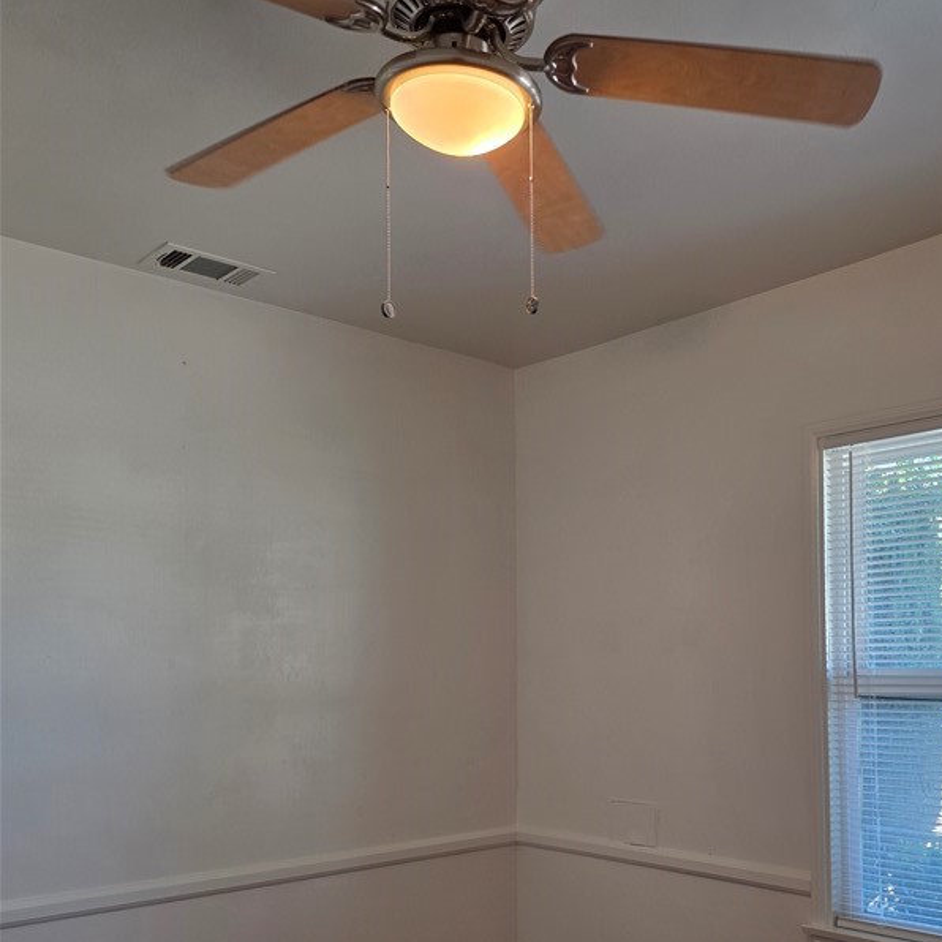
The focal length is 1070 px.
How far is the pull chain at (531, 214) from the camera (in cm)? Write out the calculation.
Opposite edges: (532, 111), (531, 316)
Real size: about 29.9 cm
Size in pixels = sqrt((532 - 531)^2 + (316 - 111)^2) = 205 px
Distance from the camera = focal length * real size / size in pixels = 1070 * 29.9 / 205 = 156.1 cm
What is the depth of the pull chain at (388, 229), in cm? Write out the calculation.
Opposite edges: (388, 114), (387, 321)
Real size: about 30.5 cm
Size in pixels = sqrt((388 - 387)^2 + (321 - 114)^2) = 207 px
Distance from the camera = focal length * real size / size in pixels = 1070 * 30.5 / 207 = 157.7 cm
